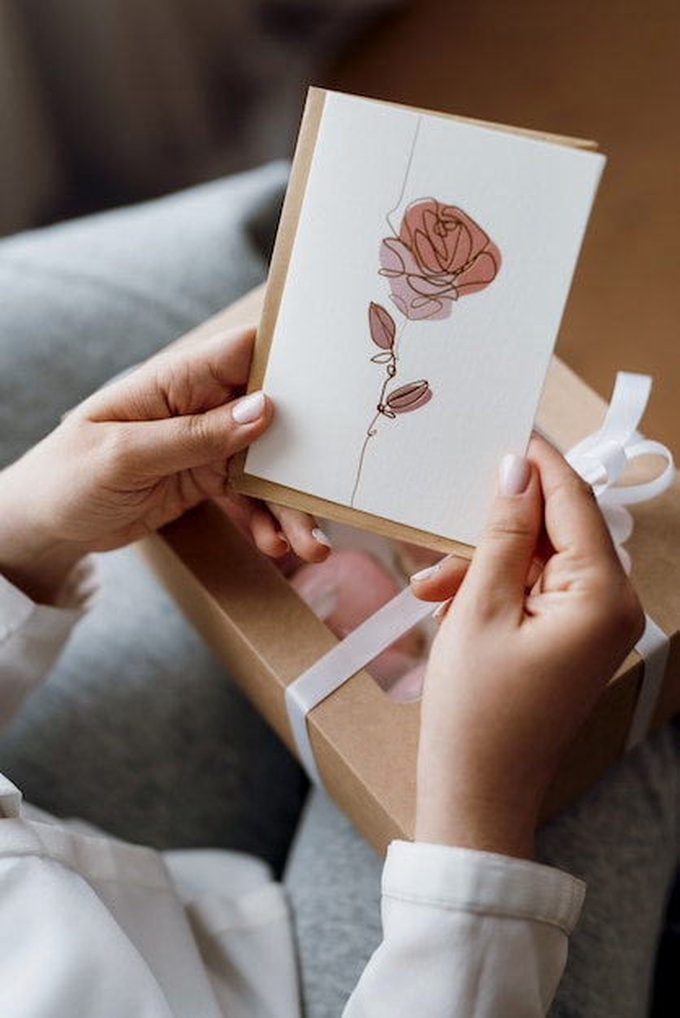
Prompt: The greeting card located at 410,314 — how wide is it in reality, in m?
Response: 0.101 metres

Prompt: real length of the greeting card located at 410,314, in m?
Response: 0.147 metres

Prompt: How far away from the viewer does the greeting card located at 410,314 sit, in m?
Response: 0.536 metres

